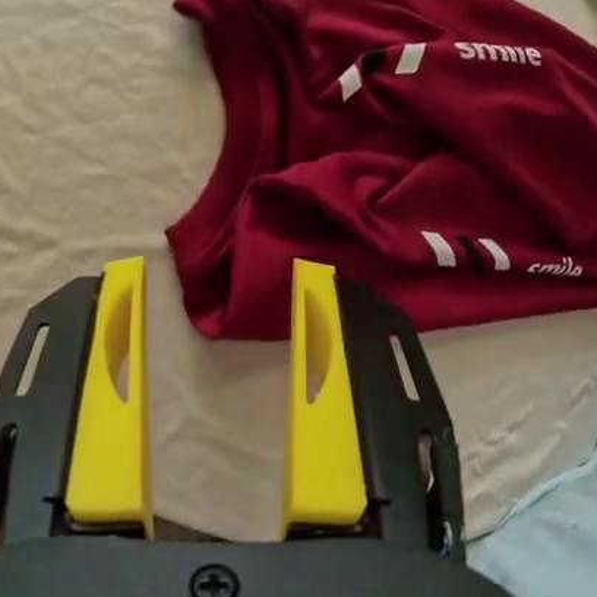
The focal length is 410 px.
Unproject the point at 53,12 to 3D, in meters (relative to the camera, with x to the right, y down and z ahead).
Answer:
(-0.145, -0.178, 0.184)

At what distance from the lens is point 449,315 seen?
293mm

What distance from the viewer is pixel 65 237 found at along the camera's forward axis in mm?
201

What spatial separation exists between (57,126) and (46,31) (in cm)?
6.7

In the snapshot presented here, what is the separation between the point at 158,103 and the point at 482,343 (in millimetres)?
300

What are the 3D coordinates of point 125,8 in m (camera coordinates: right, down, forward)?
(-0.103, -0.184, 0.202)

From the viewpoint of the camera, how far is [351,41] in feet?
0.80

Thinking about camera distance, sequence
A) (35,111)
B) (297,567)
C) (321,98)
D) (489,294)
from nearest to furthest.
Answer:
1. (297,567)
2. (35,111)
3. (321,98)
4. (489,294)

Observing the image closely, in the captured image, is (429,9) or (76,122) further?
(429,9)

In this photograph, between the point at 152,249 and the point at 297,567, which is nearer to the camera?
the point at 297,567

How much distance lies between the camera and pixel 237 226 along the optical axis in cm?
22.4

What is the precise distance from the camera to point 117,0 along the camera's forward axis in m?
0.20

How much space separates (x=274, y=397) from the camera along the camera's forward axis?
0.843 feet

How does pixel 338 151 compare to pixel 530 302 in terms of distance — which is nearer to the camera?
pixel 338 151

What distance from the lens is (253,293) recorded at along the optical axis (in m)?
0.23

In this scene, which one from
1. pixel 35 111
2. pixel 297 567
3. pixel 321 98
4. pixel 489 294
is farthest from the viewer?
pixel 489 294

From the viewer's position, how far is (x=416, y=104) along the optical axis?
258 mm

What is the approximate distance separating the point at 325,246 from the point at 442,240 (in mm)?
93

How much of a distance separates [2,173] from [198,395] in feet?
0.57

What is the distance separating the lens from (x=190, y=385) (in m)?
0.24

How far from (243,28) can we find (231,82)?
0.04 metres

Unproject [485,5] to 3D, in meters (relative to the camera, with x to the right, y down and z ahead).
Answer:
(0.185, -0.260, 0.304)

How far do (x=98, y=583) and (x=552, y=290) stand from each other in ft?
1.32
